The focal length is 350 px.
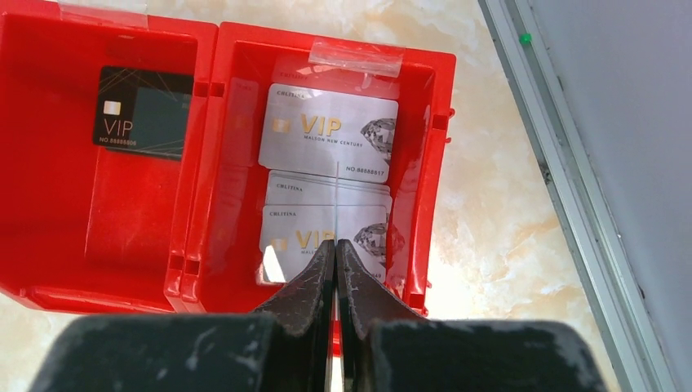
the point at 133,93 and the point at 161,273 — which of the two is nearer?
the point at 133,93

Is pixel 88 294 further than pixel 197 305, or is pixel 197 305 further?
pixel 88 294

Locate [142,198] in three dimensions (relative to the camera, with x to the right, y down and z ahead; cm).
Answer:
(-14.9, 0.0, 25.7)

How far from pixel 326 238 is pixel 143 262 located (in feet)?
0.447

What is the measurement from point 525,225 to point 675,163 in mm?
88

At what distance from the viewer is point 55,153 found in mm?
219

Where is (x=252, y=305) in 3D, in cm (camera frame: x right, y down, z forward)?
(-6.0, 6.9, 22.6)

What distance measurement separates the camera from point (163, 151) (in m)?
0.236

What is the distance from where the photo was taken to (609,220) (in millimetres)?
246

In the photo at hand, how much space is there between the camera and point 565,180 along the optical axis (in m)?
0.253

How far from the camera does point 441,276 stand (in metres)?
0.251

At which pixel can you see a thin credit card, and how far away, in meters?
(336, 196), 0.237 meters

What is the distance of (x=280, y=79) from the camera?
0.717 feet

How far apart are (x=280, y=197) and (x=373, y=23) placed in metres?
0.142

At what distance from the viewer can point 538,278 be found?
24.9 cm

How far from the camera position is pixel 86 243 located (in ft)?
0.837

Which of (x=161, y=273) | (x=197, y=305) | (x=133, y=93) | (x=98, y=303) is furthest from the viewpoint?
(x=161, y=273)
